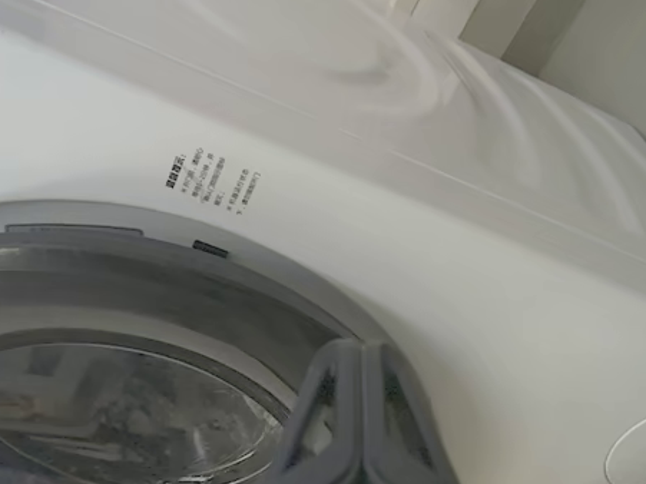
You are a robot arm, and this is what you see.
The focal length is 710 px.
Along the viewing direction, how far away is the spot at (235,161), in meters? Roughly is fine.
0.37 meters
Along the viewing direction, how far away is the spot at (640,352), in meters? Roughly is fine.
0.44 meters
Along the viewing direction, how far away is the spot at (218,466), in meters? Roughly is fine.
0.57 meters
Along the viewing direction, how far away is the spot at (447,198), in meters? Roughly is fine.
0.40 meters
